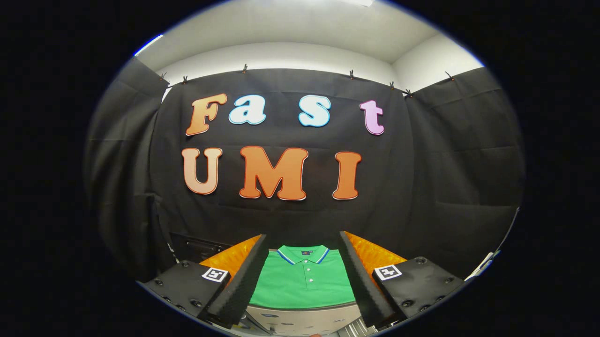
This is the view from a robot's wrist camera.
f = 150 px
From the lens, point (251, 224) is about 82.9 cm away.
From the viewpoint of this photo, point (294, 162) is 85.9 cm away.
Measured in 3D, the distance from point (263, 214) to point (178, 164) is 70.9 cm.
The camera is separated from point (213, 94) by 81.8 cm.
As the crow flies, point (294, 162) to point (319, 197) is 28.0 cm.
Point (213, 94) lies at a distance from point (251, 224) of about 107.8 cm.
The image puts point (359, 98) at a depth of 97.1 cm.
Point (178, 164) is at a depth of 75.7 cm.
